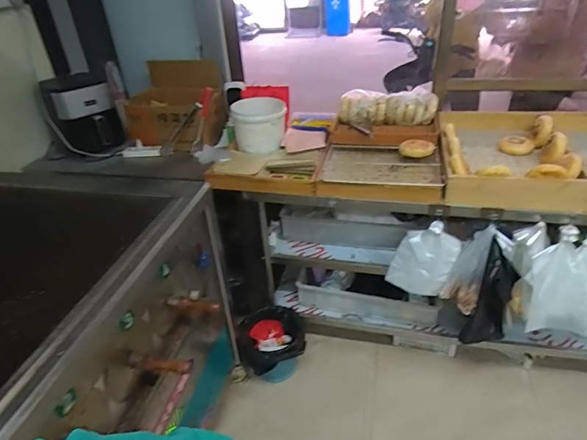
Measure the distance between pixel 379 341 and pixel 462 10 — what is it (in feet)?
4.768

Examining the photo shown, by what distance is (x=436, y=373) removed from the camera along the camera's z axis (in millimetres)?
1766

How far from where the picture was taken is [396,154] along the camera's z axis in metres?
1.600

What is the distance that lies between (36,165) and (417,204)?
71.32 inches

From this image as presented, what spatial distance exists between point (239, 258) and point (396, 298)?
0.732 m

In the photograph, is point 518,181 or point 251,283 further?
point 251,283

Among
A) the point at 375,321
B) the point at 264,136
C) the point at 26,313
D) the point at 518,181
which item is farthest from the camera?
the point at 375,321

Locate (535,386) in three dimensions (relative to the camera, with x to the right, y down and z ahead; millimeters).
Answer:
(989, 680, 1702)

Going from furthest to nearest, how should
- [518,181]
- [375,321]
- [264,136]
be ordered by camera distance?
[375,321]
[264,136]
[518,181]

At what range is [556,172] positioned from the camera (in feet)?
4.128

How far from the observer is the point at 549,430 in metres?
1.549

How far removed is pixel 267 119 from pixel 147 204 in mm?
623

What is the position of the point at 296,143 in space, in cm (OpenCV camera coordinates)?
(1.2, -32.1, 175.1)

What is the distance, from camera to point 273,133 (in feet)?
5.446

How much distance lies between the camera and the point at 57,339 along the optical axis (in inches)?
30.28

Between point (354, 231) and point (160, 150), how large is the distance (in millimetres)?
939

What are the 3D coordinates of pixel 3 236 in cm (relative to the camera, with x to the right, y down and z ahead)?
(-93.6, 5.4, 134.3)

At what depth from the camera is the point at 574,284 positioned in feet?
4.431

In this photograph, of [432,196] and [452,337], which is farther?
[452,337]

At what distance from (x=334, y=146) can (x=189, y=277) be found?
0.785m

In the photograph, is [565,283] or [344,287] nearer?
[565,283]

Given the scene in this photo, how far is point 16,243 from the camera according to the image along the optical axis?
4.452 ft

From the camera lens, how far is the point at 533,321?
1.409 metres
